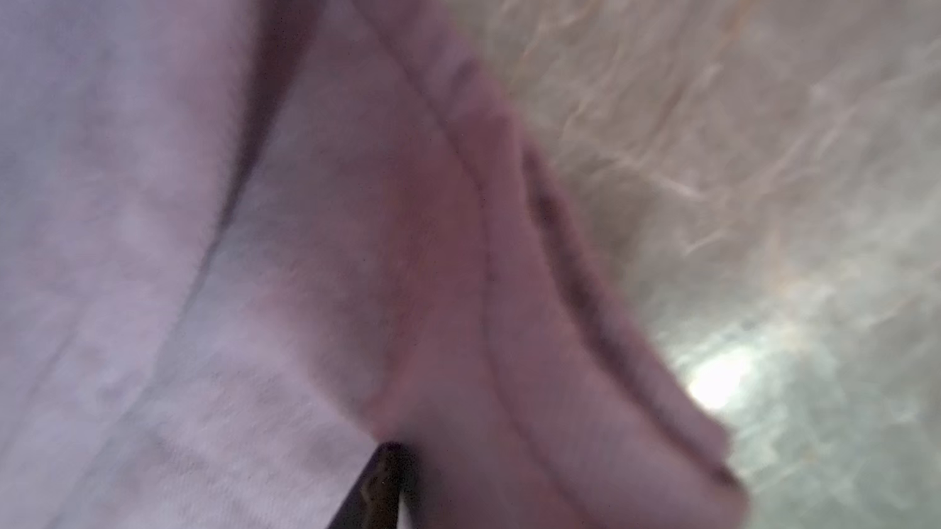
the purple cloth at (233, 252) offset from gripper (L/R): 5 cm left
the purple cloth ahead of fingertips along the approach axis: 2 cm
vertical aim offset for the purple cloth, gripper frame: 4 cm up
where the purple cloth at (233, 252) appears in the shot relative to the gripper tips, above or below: above
